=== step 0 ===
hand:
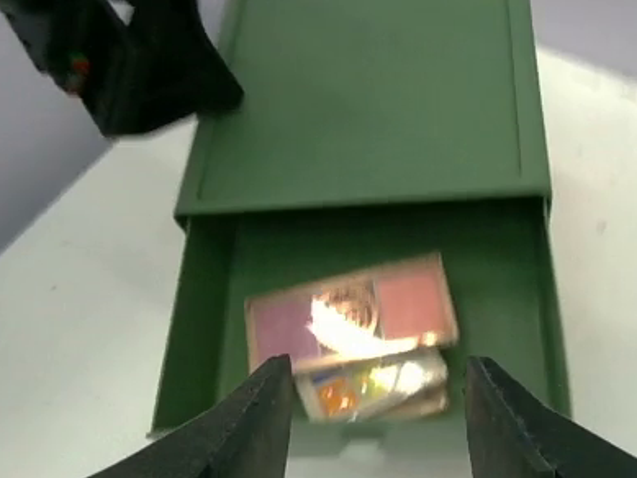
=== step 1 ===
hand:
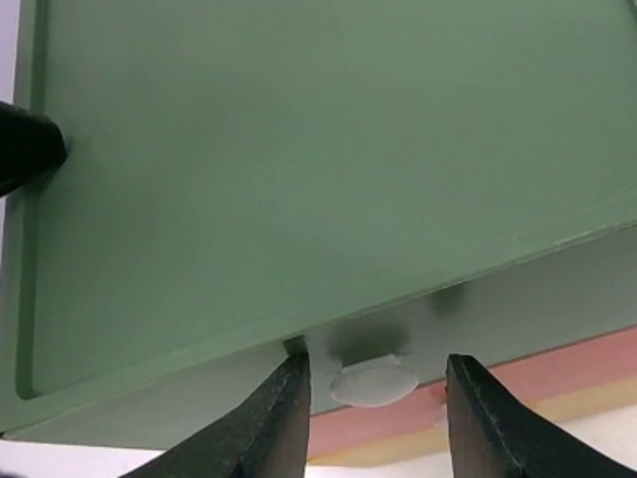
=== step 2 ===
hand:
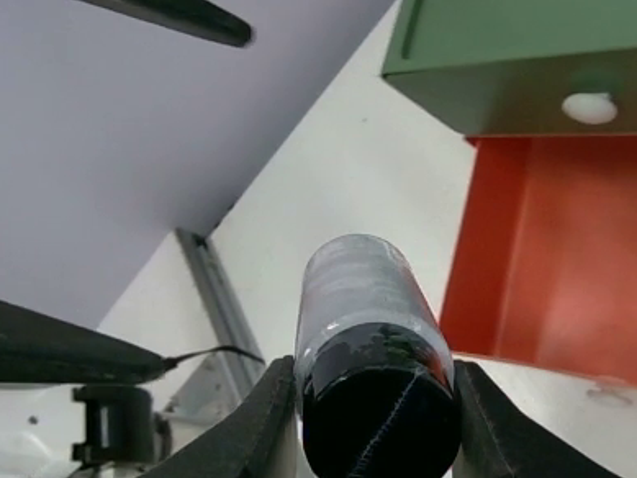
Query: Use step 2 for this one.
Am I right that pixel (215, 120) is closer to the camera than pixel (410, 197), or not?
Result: no
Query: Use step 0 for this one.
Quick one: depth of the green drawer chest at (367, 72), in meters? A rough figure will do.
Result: roughly 0.35 m
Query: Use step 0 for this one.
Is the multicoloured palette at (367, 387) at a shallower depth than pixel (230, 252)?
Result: yes
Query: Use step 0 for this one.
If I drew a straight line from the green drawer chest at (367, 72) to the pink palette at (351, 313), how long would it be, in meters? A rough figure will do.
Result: roughly 0.13 m
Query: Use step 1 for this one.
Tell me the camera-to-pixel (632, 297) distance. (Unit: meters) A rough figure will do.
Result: roughly 0.14 m
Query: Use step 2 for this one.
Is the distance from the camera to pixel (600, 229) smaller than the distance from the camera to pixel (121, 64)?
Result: yes
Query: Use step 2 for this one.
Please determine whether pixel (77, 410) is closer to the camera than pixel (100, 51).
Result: yes
